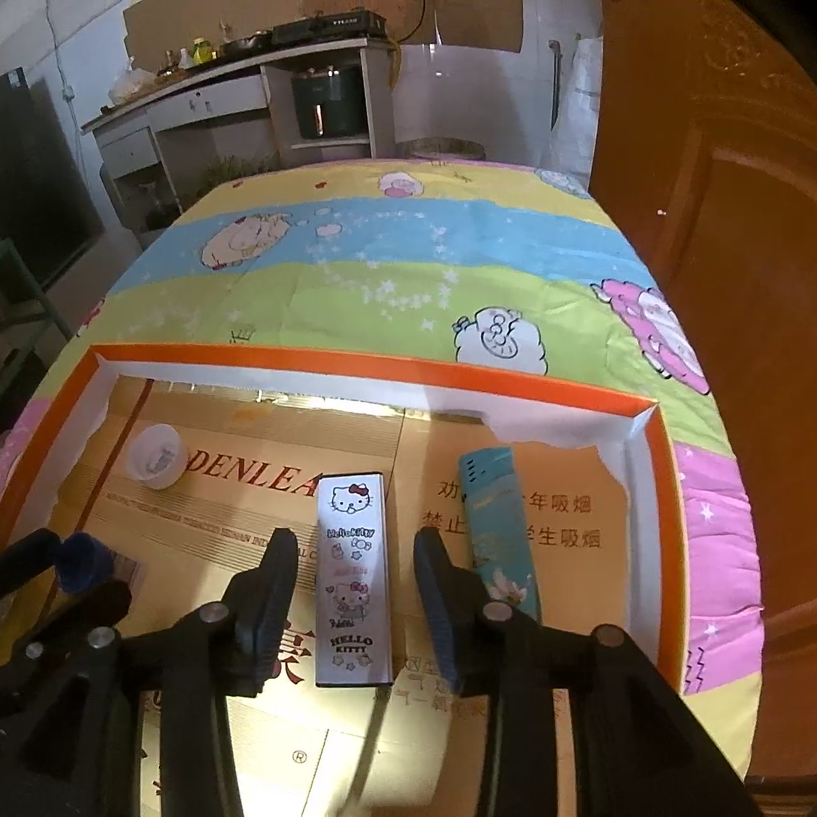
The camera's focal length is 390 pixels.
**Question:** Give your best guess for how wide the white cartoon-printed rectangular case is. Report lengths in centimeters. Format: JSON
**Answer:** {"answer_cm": 2.5}

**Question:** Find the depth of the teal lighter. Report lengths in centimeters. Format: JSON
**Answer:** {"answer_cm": 12.6}

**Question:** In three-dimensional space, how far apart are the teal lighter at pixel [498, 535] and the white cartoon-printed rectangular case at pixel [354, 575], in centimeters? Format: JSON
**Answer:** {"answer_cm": 5.2}

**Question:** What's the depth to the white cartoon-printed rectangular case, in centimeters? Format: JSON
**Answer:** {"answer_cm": 12.5}

